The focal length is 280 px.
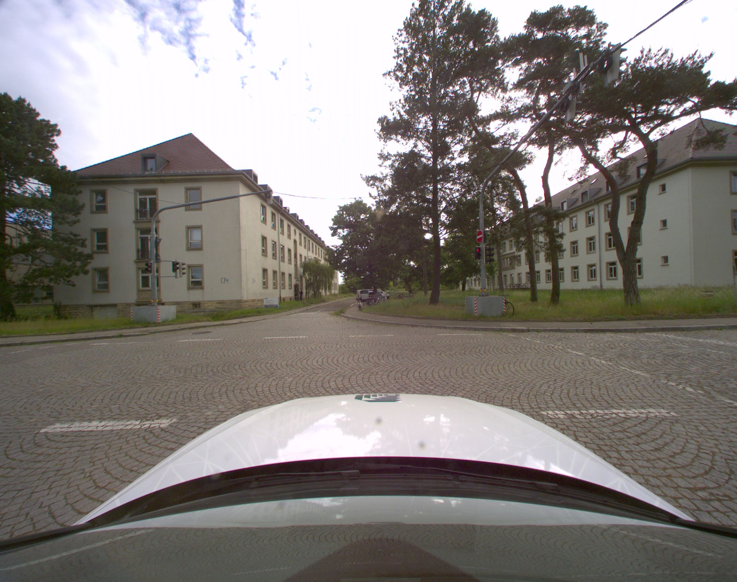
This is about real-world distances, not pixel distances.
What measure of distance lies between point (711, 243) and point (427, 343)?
3329 centimetres

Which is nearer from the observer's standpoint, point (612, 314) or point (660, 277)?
point (612, 314)

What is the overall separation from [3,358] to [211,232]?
1897cm

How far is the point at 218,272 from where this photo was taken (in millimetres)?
24419

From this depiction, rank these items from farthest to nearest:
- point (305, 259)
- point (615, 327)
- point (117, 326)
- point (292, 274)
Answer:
point (305, 259) → point (292, 274) → point (117, 326) → point (615, 327)

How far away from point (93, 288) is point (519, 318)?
110ft

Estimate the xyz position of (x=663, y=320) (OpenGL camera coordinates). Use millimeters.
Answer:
(11106, -1168, -10578)

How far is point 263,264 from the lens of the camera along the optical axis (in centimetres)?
2936

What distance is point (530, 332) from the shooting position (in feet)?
31.3

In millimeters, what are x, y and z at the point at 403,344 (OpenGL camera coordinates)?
(791, -1478, -7446)

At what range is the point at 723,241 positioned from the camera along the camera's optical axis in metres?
24.3

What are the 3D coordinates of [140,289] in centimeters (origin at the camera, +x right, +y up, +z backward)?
(-2082, 0, -2465)

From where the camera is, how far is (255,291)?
89.5ft

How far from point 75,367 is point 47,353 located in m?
3.51

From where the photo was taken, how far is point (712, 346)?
6416 millimetres

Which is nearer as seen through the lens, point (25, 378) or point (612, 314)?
point (25, 378)

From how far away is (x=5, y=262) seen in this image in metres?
17.6

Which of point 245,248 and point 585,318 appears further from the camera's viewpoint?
point 245,248

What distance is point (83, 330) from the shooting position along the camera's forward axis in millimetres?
12902

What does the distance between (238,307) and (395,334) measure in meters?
19.4

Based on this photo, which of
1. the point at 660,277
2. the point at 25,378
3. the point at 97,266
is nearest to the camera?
the point at 25,378

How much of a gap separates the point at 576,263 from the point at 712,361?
40.3 meters

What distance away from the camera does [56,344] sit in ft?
33.4
